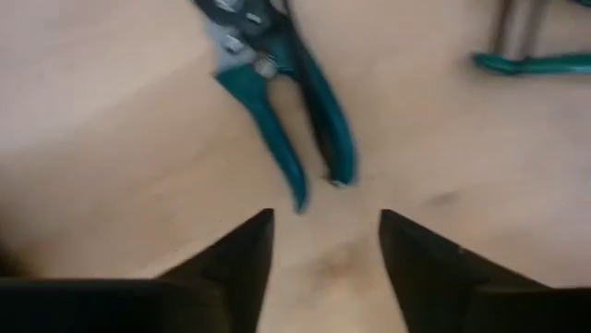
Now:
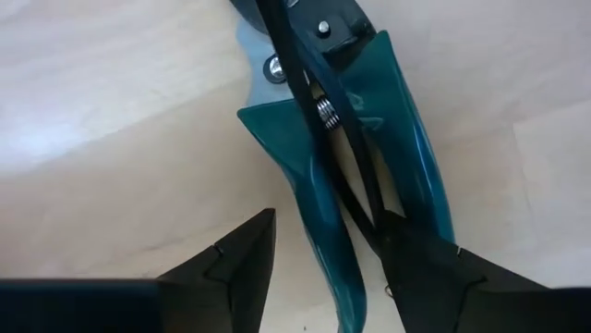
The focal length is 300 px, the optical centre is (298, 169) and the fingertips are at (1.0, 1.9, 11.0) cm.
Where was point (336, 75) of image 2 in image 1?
[268, 45]
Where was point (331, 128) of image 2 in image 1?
[271, 79]
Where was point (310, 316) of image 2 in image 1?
[272, 201]
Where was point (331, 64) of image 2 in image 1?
[264, 38]
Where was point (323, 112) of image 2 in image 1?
[265, 68]
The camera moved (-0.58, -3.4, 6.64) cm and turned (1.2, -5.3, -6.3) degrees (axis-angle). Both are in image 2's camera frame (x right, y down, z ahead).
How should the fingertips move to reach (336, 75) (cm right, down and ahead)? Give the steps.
In image 1: (268, 45)
Lens distortion: small
Without the rotation = (268, 45) rotated by (-1.2, 5.3, 6.3) degrees = (309, 52)
Shift in x = 309 - 336 = -27 px
Pixels from centre = 309 - 298 = 11 px
Depth = (focal length * move right - pixels from centre * move ahead) / shift = (300 * (-0.58) - 11 * 6.64) / (-27) = (-174 - 73.04) / (-27) = -247.04 / (-27) = 9.1 cm
Right of the camera = (x - centre x) * depth / focal length = (336 - 298) * 9.1 / 300 = 1.2 cm
Down from the camera = (y - centre y) * depth / focal length = (75 - 169) * 9.1 / 300 = -2.9 cm
From the fingertips = (right, down, depth) - fingertips = (1.2, -2.9, 9.1) - (1.0, 1.9, 11.0) = (0.2, -4.8, -1.9) cm
Between the fingers? no
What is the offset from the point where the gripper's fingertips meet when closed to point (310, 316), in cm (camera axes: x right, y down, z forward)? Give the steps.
In image 1: (272, 201)
Lens distortion: small
Without the rotation = (272, 201) rotated by (-1.2, 5.3, 6.3) degrees = (296, 206)
Shift in y = 206 - 316 = -110 px
Pixels from centre = 206 - 169 = 37 px
Depth = (focal length * move down - pixels from centre * move ahead) / shift = (300 * (-3.4) - 37 * 6.64) / (-110) = (-1020 - 245.68) / (-110) = -1265.68 / (-110) = 11.5 cm
Right of the camera = (x - centre x) * depth / focal length = (310 - 298) * 11.5 / 300 = 0.5 cm
Down from the camera = (y - centre y) * depth / focal length = (316 - 169) * 11.5 / 300 = 5.6 cm
From the fingertips = (right, down, depth) - fingertips = (0.5, 5.6, 11.5) - (1.0, 1.9, 11.0) = (-0.5, 3.7, 0.5) cm
Between the fingers? no
